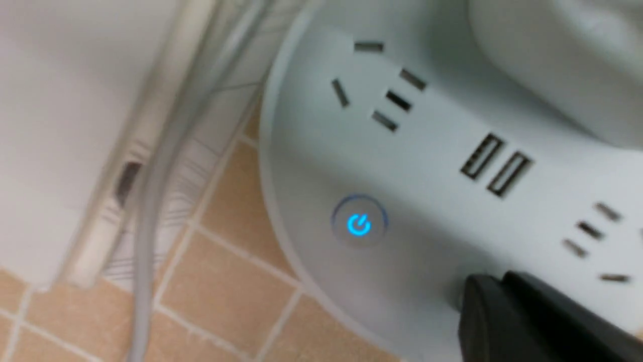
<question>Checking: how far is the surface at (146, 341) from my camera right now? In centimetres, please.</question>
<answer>I'd estimate 18.9 centimetres.</answer>
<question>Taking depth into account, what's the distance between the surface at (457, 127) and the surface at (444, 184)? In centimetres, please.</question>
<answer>Close to 1.6 centimetres.</answer>
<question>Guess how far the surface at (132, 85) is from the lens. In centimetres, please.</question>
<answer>Depth: 12.8 centimetres.</answer>
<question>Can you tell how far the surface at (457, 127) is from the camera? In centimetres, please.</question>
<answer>Somewhere near 12.3 centimetres.</answer>
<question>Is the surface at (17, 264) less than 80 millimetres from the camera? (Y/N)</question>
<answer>N</answer>
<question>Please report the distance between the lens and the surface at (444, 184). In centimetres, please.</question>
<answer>It's roughly 12.7 centimetres from the lens.</answer>
